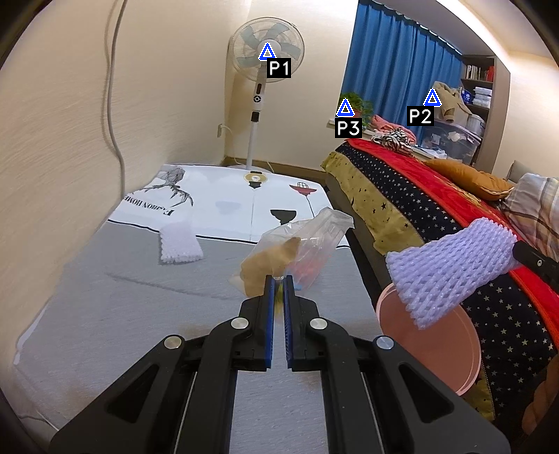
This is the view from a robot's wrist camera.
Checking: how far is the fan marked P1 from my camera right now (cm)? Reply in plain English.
88 centimeters, roughly.
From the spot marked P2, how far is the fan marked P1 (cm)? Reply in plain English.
203 centimeters or so.
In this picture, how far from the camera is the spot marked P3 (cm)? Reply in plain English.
Somewhere near 160 centimeters.
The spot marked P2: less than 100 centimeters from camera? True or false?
False.
